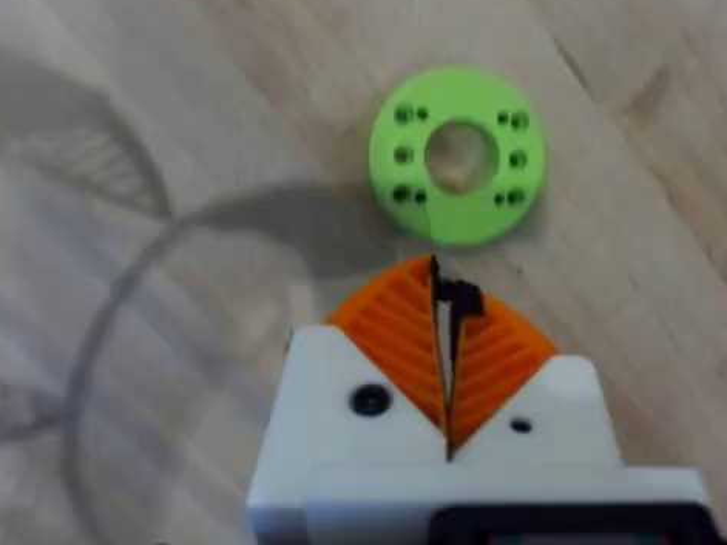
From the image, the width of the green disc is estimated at 8.6 cm.
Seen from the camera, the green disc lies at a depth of 26.6 cm.
